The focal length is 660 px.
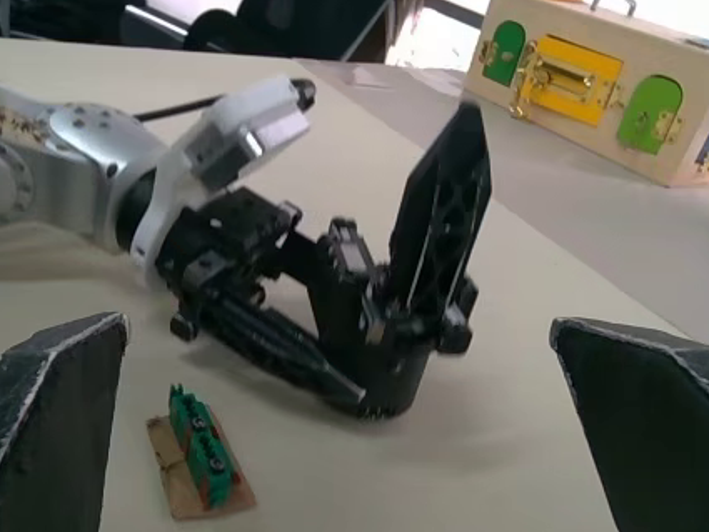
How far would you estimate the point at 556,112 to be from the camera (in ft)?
2.55

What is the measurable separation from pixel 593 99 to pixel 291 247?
55.7 cm

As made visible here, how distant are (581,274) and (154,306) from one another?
0.963 feet

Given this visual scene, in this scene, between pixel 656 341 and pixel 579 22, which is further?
pixel 579 22

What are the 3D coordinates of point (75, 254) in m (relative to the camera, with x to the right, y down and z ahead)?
(-0.148, -0.006, 0.341)

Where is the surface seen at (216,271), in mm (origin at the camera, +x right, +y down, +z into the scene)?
(-59, 2, 281)

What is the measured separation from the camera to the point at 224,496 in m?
0.23

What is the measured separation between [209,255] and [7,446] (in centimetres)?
22.7

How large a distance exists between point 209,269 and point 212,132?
0.06m

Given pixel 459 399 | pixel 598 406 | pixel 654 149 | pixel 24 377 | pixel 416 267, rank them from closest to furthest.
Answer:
pixel 24 377 < pixel 598 406 < pixel 416 267 < pixel 459 399 < pixel 654 149

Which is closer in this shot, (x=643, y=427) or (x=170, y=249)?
(x=643, y=427)

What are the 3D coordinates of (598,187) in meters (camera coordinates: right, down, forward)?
(0.233, -0.075, 0.645)

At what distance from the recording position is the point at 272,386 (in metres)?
0.29

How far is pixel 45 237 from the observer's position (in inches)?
13.73

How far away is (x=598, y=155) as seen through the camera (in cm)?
74.5

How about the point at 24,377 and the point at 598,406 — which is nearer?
the point at 24,377

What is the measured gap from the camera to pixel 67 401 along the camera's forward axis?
0.246 feet

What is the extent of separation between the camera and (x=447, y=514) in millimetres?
251

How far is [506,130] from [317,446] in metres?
0.57

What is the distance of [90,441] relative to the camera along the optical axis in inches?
3.25

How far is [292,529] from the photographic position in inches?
9.00

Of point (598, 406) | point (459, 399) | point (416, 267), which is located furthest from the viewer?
point (459, 399)

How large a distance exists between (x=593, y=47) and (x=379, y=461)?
2.061 feet
